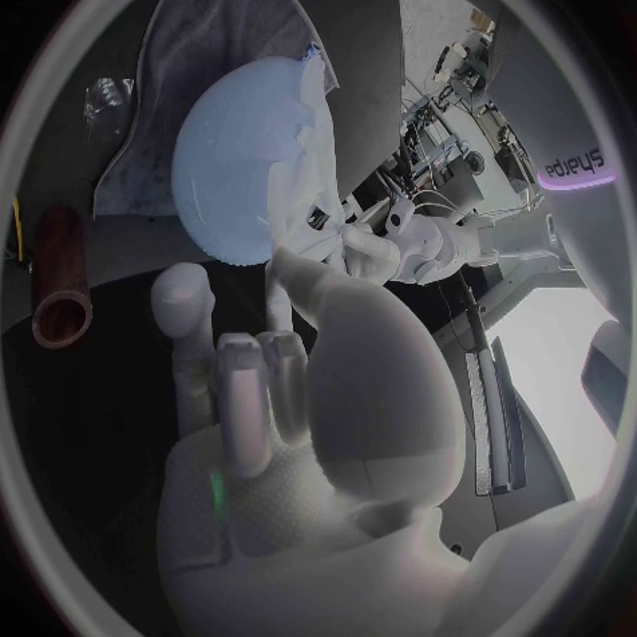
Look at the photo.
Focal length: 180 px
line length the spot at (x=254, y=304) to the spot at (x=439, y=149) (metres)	1.498
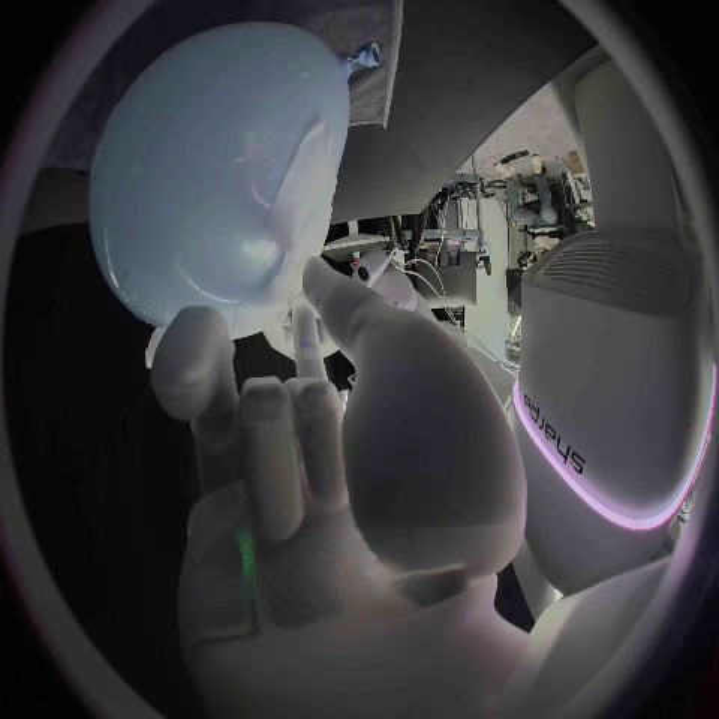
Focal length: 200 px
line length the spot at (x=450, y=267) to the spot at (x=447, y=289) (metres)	0.134
